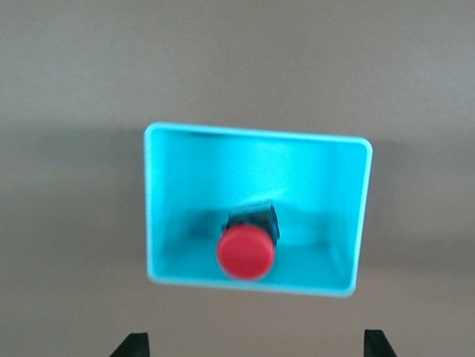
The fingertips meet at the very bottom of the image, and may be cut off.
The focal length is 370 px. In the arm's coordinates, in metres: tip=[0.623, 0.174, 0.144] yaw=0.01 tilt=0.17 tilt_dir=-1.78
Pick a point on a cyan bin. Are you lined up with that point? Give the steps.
Cyan bin: pixel (349, 209)
Spot straight below the gripper: (269, 270)
Offset right in the picture ≈ 0.055 m
Offset up in the picture ≈ 0.031 m
Picture right, in the arm's axes = (cos(yaw), sin(yaw)) = (cos(0.01), sin(0.01)) = (1.000, 0.010)
Picture up, in the arm's axes = (-sin(yaw), cos(yaw)) = (-0.010, 1.000)
Move = offset right × picture right + offset up × picture up = 0.055 × (1.000, 0.010) + 0.031 × (-0.010, 1.000) = (0.055, 0.032) m
New position = tip + move = (0.623, 0.174) + (0.055, 0.032) = (0.678, 0.206) m
Length of the move = √(0.055² + 0.032²) = 0.064 m
Lined up (within 0.02 m)? 0.064 ≥ 0.02, so no
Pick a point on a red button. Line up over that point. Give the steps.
Red button: pixel (245, 252)
Spot straight below the gripper: (269, 270)
Offset right in the picture ≈ -0.015 m
Offset up in the picture ≈ 0.013 m
Picture right, in the arm's axes = (cos(yaw), sin(yaw)) = (cos(0.01), sin(0.01)) = (1.000, 0.010)
Picture up, in the arm's axes = (-sin(yaw), cos(yaw)) = (-0.010, 1.000)
Move = offset right × picture right + offset up × picture up = -0.015 × (1.000, 0.010) + 0.013 × (-0.010, 1.000) = (-0.015, 0.013) m
New position = tip + move = (0.623, 0.174) + (-0.015, 0.013) = (0.608, 0.187) m
Length of the move = √((-0.015)² + 0.013²) = 0.01985 m
Lined up before moving (within 0.02 m)? 0.01985 < 0.02, so yes
